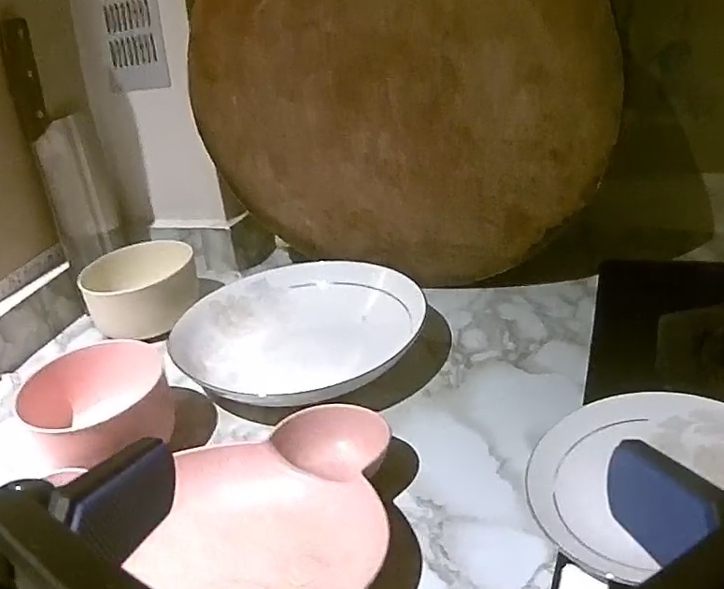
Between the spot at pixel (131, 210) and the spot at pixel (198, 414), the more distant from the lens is the spot at pixel (131, 210).
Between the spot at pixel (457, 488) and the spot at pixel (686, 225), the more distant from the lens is the spot at pixel (686, 225).
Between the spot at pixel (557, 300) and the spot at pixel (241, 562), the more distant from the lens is the spot at pixel (557, 300).
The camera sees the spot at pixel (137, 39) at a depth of 0.625 m.
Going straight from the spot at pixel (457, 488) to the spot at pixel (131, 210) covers 0.495 m.
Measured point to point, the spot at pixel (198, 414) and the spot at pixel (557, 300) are 0.305 m apart.
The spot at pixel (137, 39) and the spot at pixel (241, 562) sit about 0.501 m from each other.
